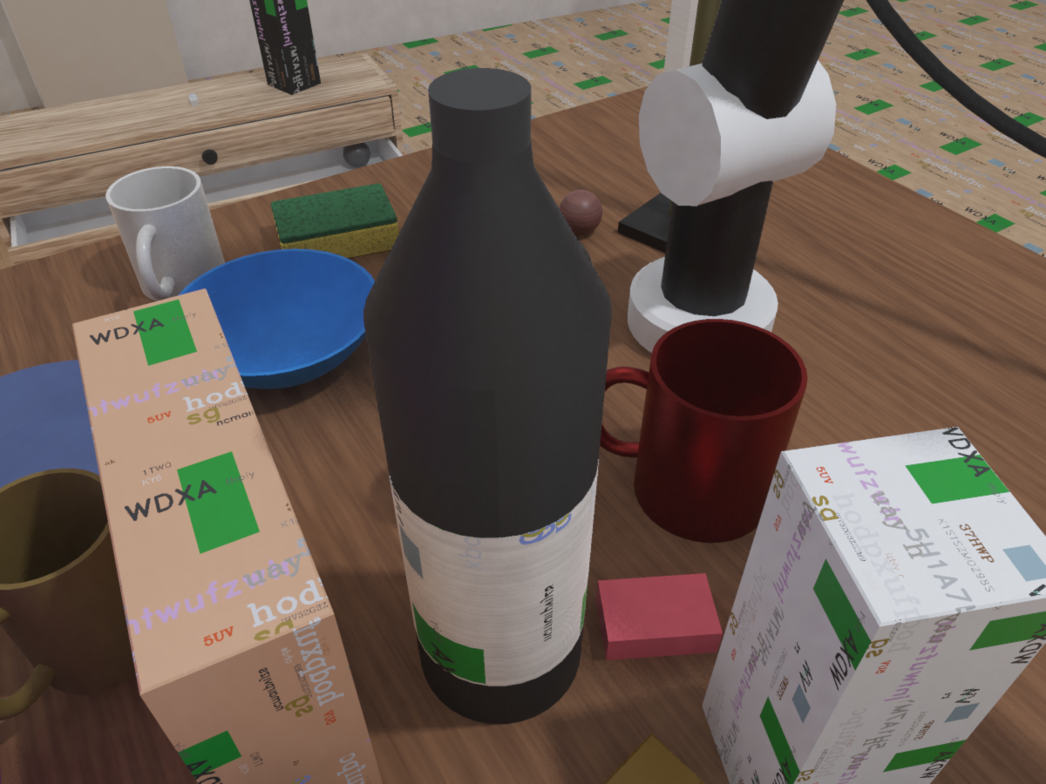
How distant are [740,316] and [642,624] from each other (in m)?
0.27

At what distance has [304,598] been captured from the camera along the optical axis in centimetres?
27.5

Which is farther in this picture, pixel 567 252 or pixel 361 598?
pixel 361 598

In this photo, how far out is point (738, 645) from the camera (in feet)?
1.19

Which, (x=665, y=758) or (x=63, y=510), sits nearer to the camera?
(x=665, y=758)

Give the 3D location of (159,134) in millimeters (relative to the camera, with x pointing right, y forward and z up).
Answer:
(-651, 1474, 461)

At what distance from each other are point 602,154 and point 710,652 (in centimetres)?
57.8

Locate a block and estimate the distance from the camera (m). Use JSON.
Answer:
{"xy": [657, 617], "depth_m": 0.443}

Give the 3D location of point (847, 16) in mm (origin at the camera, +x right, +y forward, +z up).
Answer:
(1250, 3170, 1444)

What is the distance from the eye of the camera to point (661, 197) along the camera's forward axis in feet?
2.55

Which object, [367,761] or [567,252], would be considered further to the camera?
[367,761]

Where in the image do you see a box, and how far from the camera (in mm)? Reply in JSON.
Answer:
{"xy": [214, 558], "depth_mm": 287}

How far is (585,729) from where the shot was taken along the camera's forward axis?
0.42 metres

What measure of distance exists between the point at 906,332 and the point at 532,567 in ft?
1.49

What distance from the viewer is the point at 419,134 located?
8.004ft

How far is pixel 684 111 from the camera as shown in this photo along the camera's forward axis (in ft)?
1.67

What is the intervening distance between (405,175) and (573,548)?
588 mm

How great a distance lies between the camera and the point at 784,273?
711 mm

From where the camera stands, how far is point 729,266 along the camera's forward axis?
581 mm
